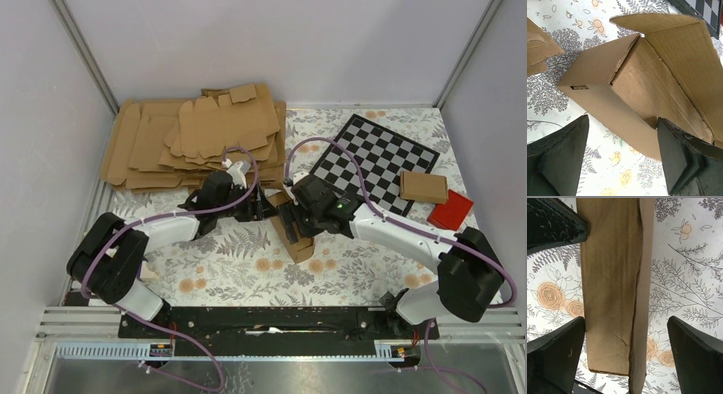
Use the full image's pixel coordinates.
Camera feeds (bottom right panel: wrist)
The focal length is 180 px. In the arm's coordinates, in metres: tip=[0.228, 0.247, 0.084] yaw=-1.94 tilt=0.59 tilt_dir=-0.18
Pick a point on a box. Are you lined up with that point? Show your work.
Box: pixel (609, 292)
Where the gripper would land: (626, 319)
Gap right in the image ≈ -0.010 m
Gap up in the image ≈ 0.027 m
Image right, in the arm's axes = (cos(yaw), sin(yaw)) = (cos(-1.94), sin(-1.94)) = (-0.361, -0.933)
Image up, in the arm's axes = (-sin(yaw), cos(yaw)) = (0.933, -0.361)
Move = gap right * image right + gap up * image up = -0.010 * (-0.361, -0.933) + 0.027 * (0.933, -0.361) = (0.029, 0.000) m
New position = tip + move = (0.228, 0.247) + (0.029, 0.000) = (0.257, 0.247) m
Distance to move = sqrt(0.029^2 + 0.000^2) = 0.029 m
Lined up (within 0.02 m)? 0.029 >= 0.02, so no
